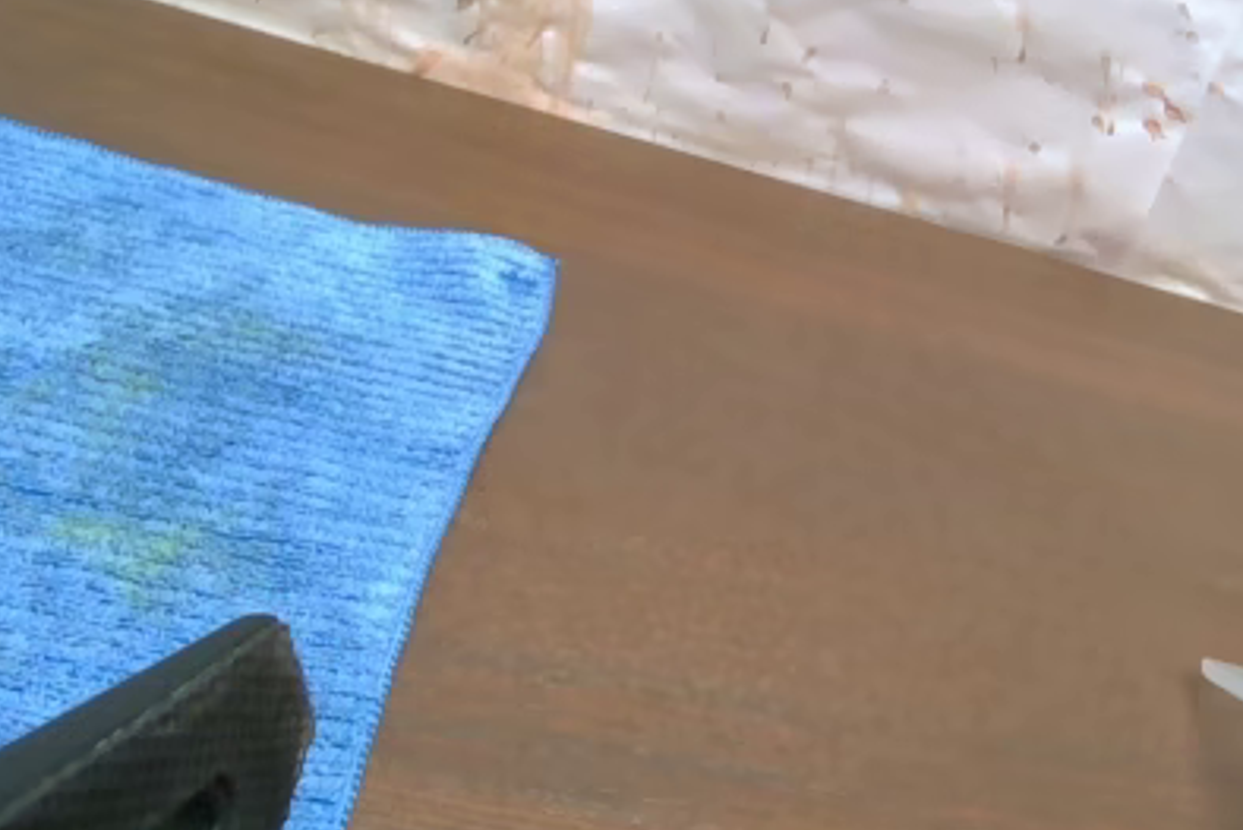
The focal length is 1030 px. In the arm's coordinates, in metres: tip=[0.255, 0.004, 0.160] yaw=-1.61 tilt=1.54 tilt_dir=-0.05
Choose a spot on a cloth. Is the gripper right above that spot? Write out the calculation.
Cloth: at (153, 380)
Going straight down, the gripper lands: below the image
Gap right in the image ≈ -0.174 m
Gap up in the image ≈ 0.199 m
Image right, in the arm's axes = (cos(yaw), sin(yaw)) = (cos(-1.61), sin(-1.61)) = (-0.039, -0.999)
Image up, in the arm's axes = (-sin(yaw), cos(yaw)) = (0.999, -0.039)
Move = gap right · image right + gap up · image up = -0.174 · (-0.039, -0.999) + 0.199 · (0.999, -0.039) = (0.206, 0.166) m
Goal = tip + move = (0.255, 0.004) + (0.206, 0.166) = (0.461, 0.170) m
Distance to move = √(0.206² + 0.166²) = 0.265 m
Lined up (within 0.02 m)? 0.265 ≥ 0.02, so no
